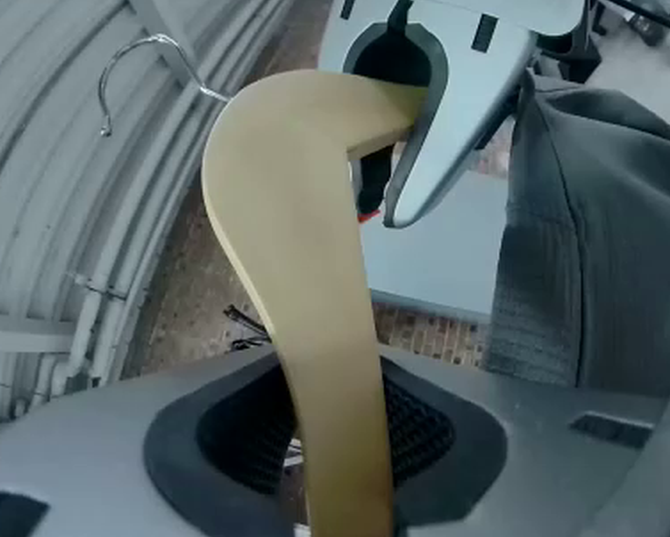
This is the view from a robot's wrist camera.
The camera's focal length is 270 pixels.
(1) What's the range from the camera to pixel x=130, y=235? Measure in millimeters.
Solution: 1279
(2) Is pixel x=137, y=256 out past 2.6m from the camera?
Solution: No.
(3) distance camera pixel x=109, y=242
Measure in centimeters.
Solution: 111.0
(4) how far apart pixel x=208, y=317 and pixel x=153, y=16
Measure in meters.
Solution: 1.916
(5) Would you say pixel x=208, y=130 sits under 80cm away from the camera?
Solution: No.
